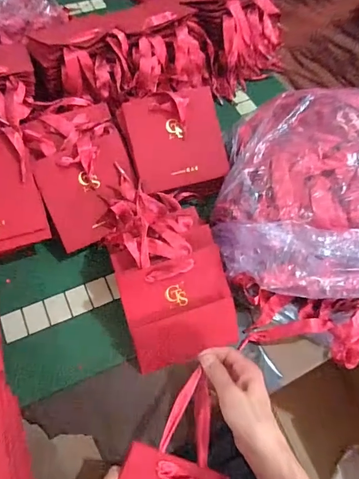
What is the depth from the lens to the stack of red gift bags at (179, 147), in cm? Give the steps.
Opposite edges: (176, 92), (200, 194)
Actual span across the view ≈ 16.4 cm
Apparent span = √((200 - 176)² + (194 - 92)²) = 105 px
Focal length ≈ 360 px
Depth = focal length × actual span / apparent span = 360 × 16.4 / 105 = 56.2 cm
